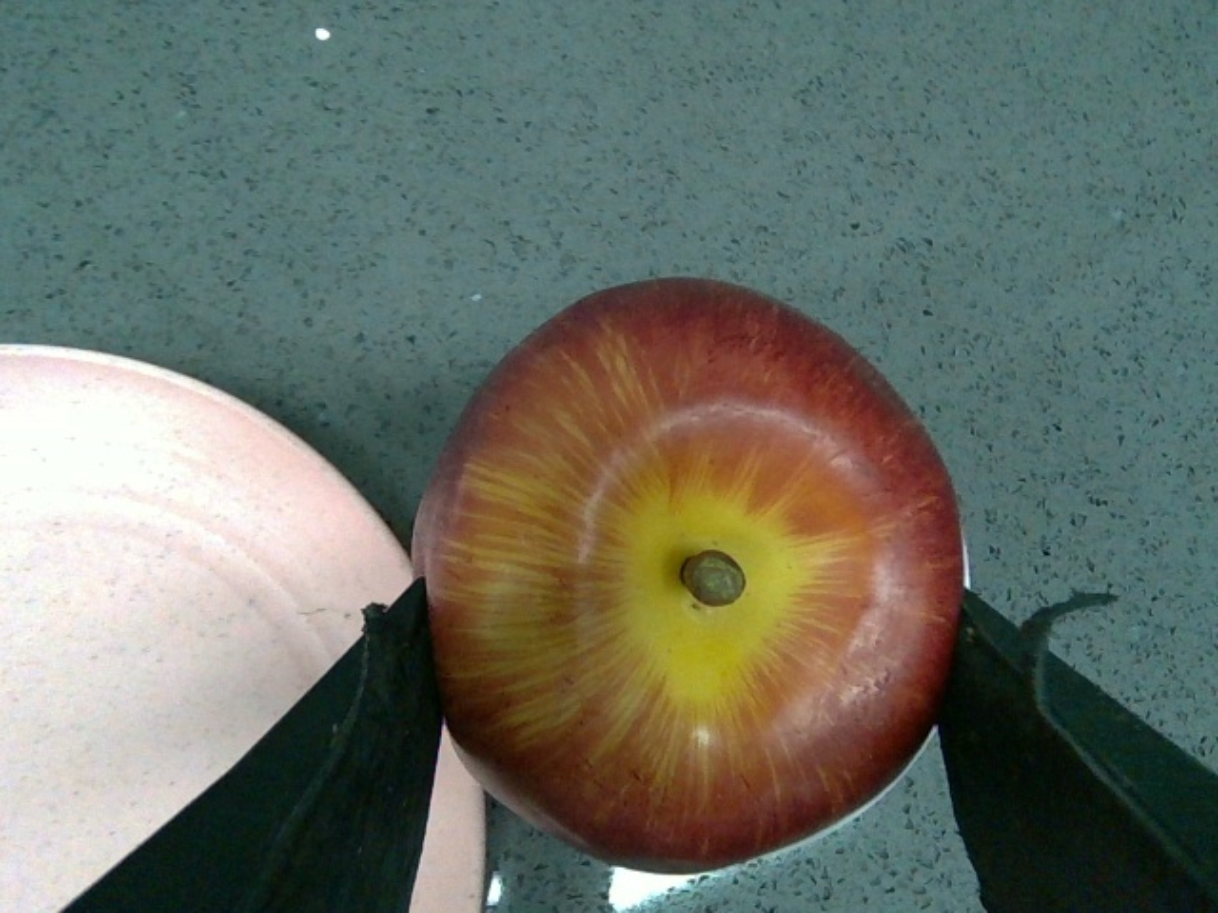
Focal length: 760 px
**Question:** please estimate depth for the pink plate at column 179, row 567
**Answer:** Roughly 18.4 centimeters.

